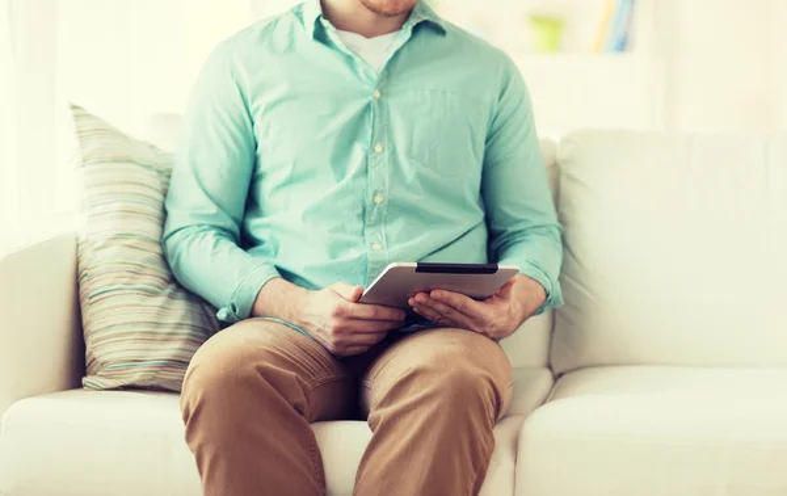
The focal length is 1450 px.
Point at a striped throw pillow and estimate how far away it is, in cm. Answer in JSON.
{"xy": [129, 265], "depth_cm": 225.4}
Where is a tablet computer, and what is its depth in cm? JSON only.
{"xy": [434, 280], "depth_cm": 202.8}
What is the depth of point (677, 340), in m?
2.46
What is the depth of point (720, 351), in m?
2.45
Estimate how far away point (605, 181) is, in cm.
255.3
